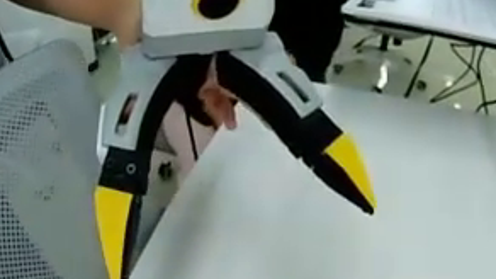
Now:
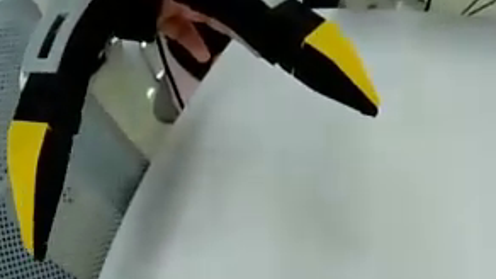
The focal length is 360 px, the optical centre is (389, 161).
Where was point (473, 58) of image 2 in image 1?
[447, 151]
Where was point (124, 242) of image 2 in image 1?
[143, 277]
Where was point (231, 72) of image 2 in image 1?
[238, 137]
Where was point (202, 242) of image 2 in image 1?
out of view
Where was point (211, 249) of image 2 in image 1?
out of view
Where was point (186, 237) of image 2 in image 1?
out of view
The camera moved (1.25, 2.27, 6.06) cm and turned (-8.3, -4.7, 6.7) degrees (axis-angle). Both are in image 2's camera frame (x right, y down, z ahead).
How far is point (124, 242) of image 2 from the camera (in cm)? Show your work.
In image 1: (143, 277)
Lens distortion: too large to triangulate
Estimated depth ≈ 18.1 cm
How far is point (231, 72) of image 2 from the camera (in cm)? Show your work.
In image 1: (238, 137)
Lens distortion: too large to triangulate
Estimated depth ≈ 31.9 cm
